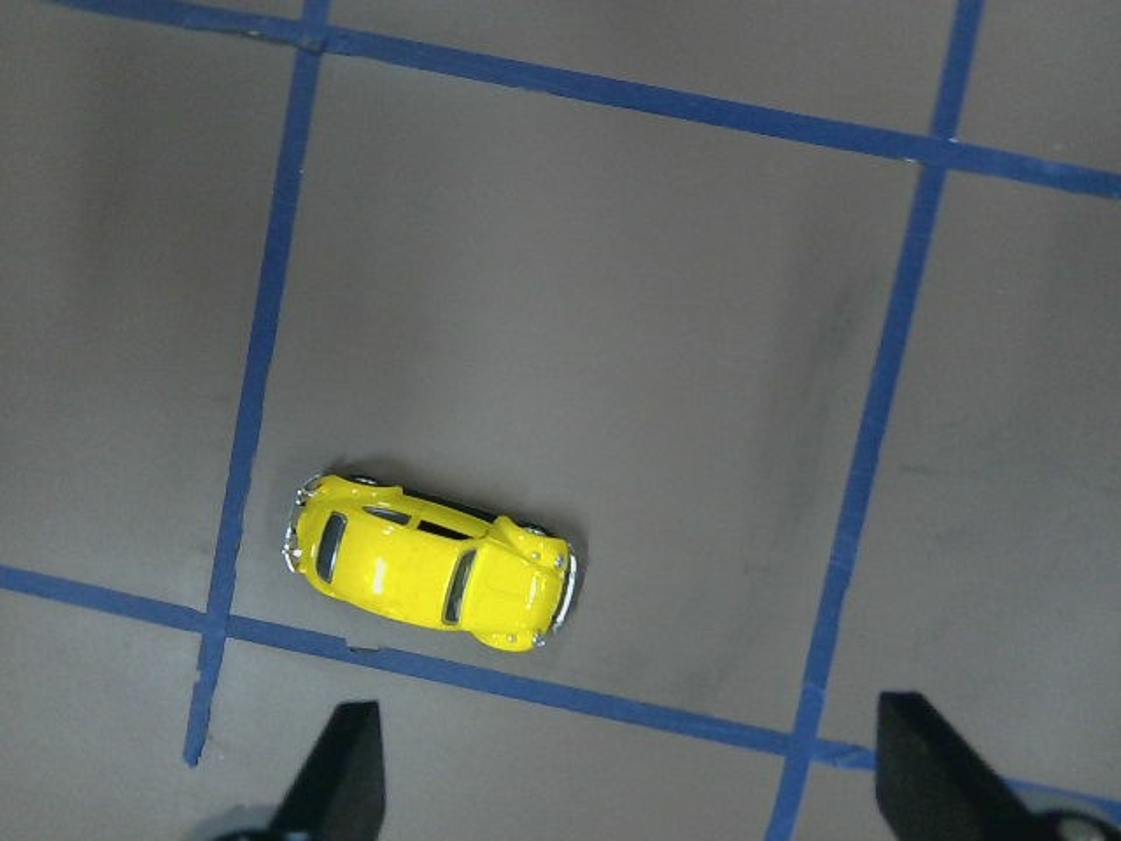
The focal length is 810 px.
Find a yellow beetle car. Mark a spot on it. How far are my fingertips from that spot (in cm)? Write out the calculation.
Where the fingertips would meet: pixel (625, 719), depth ≈ 16.0 cm
Yellow beetle car: pixel (417, 559), depth ≈ 29.6 cm
Forward = object depth - fingertip depth = 29.6 - 16.0 = 13.6 cm
Right of the fingertips ≈ -6.7 cm
Down from the fingertips ≈ -0.7 cm
Total distance = √(forward² + right² + down²) = √(13.6² + (-6.7)² + (-0.7)²) = 15.2 cm
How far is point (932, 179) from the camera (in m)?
0.305
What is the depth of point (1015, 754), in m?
0.326
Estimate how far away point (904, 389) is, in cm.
31.4
